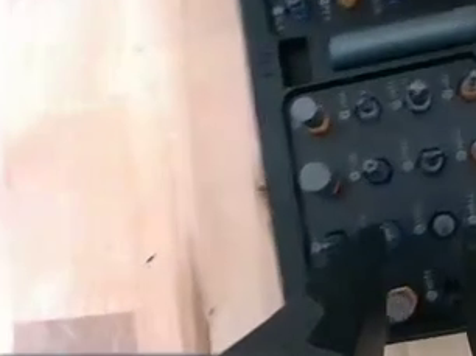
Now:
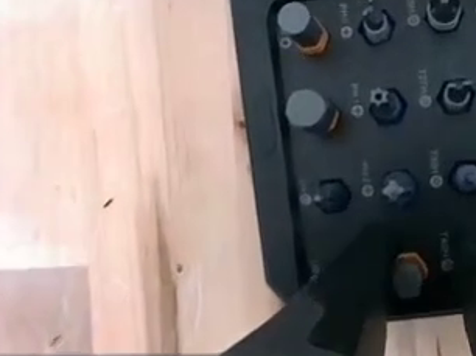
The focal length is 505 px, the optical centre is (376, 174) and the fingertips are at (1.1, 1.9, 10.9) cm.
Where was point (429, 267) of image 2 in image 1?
[418, 297]
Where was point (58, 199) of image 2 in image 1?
[109, 257]
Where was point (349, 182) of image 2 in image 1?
[349, 233]
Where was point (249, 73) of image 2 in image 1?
[269, 149]
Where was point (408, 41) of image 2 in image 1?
[392, 120]
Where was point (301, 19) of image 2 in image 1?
[309, 106]
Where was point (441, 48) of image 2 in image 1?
[417, 125]
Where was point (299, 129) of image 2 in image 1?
[309, 193]
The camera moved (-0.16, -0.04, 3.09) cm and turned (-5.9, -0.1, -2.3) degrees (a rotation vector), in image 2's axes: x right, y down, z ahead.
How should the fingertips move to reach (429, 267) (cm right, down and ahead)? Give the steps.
In image 1: (418, 297)
Lens distortion: small
Without the rotation = (418, 297) rotated by (5.9, 0.1, 2.3) degrees = (414, 245)
Disparity in y = 245 - 267 = -22 px
Pixels from centre = 245 - 174 = 71 px
Depth = (focal length * move down - pixels from centre * move ahead) / disparity = (505 * (-0.04) - 71 * 3.09) / (-22) = (-20.2 - 219.39) / (-22) = -239.59 / (-22) = 10.9 cm
Right of the camera = (x - centre x) * depth / focal length = (429 - 376) * 10.9 / 505 = 1.1 cm
Down from the camera = (y - centre y) * depth / focal length = (267 - 174) * 10.9 / 505 = 2.0 cm
From the fingertips = (right, down, depth) - fingertips = (1.1, 2.0, 10.9) - (1.1, 1.9, 10.9) = (0.0, 0.1, 0.0) cm
If I closed now, would that point be between the fingertips? yes
